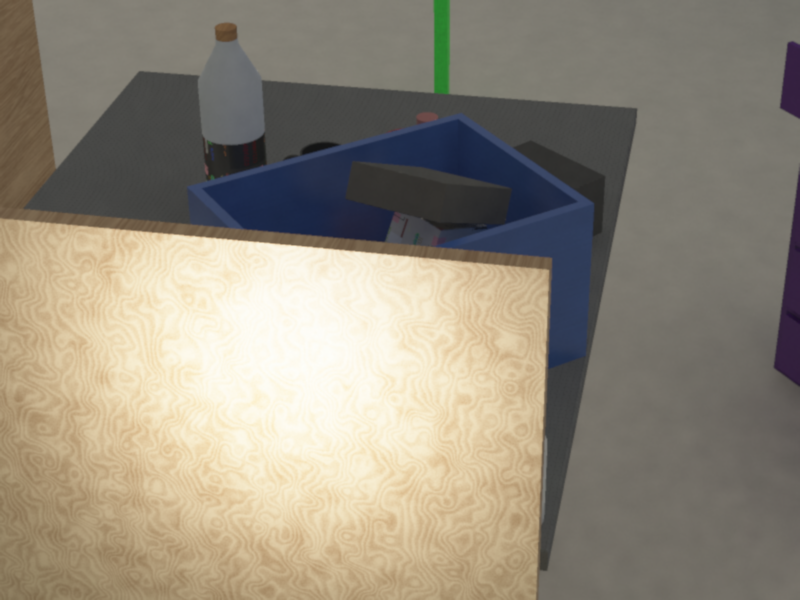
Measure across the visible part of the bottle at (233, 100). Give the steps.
Real size ≈ 8.5 cm
Edges: (200, 103), (262, 98)
Size in pixels = √((262 − 200)² + (103 − 98)²) = 62 px
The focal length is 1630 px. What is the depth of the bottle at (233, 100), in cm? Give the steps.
Distance = focal length × real size ÷ size in pixels = 1630 × 8.5 ÷ 62 = 223.5 cm
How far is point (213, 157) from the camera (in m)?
2.280
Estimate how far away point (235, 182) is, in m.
2.034
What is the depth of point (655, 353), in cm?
329.2
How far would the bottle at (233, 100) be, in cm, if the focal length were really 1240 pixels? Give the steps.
Distance = focal length × real size ÷ size in pixels = 1240 × 8.5 ÷ 62 = 170.0 cm
